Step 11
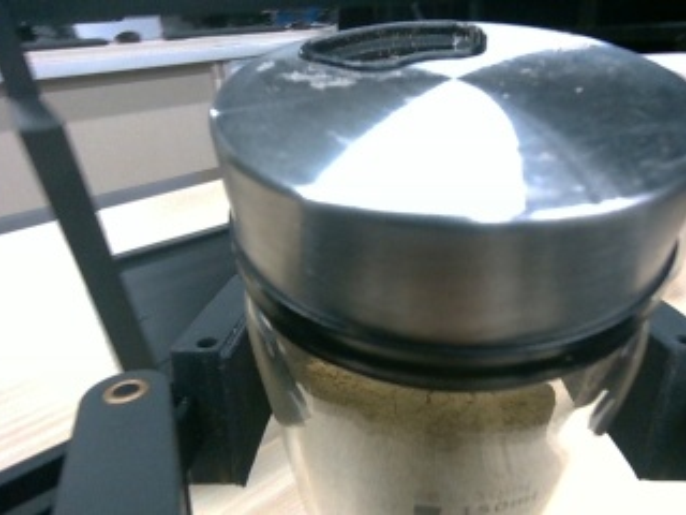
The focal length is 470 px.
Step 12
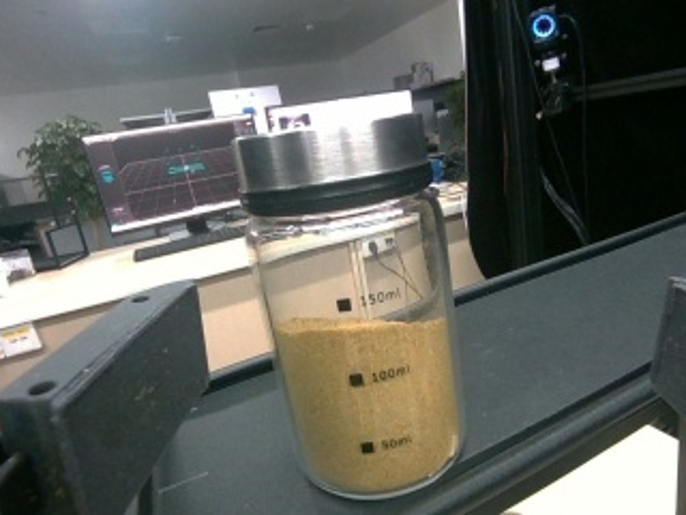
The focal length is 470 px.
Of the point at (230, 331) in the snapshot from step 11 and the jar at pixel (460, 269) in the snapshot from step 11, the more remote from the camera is the point at (230, 331) in the snapshot from step 11.
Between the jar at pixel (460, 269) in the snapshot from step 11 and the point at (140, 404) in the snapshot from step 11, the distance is 2 inches.
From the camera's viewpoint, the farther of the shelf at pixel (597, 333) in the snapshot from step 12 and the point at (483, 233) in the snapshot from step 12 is the point at (483, 233) in the snapshot from step 12.
